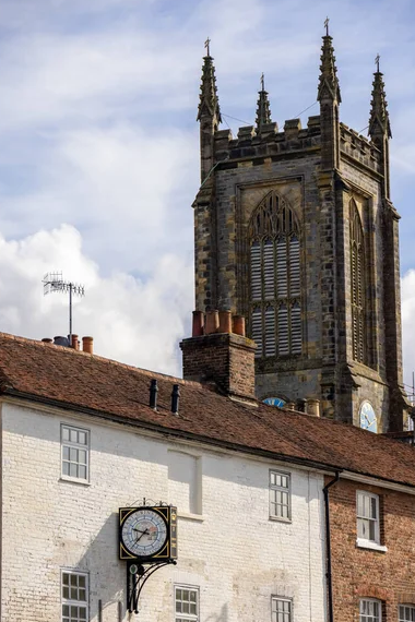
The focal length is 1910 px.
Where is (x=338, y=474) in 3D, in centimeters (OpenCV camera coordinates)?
(297, 371, 4334)

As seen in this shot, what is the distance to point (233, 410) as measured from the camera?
43.9 meters

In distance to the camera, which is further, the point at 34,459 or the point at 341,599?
the point at 341,599

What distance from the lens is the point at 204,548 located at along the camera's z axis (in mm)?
39281

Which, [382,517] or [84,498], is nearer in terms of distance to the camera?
[84,498]

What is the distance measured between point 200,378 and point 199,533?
7145 millimetres

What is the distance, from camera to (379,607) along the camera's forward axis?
1743 inches

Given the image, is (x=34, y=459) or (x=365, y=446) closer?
(x=34, y=459)

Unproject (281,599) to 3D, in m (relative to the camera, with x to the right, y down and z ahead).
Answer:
(1.60, 6.26, 41.28)

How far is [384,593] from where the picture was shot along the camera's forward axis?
44.3m

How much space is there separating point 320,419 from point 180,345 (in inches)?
188

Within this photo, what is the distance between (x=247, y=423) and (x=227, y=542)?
397cm

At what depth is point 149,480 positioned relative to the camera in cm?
3831

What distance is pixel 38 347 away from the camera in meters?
39.6

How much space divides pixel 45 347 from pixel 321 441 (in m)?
8.88

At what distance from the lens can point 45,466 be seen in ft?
117

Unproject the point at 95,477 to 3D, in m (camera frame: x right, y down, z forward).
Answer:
(-2.17, 3.22, 36.88)

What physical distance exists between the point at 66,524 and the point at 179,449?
4.36m

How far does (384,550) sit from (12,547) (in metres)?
13.0

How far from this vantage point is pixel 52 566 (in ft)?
115

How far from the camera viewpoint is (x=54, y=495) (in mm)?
35661
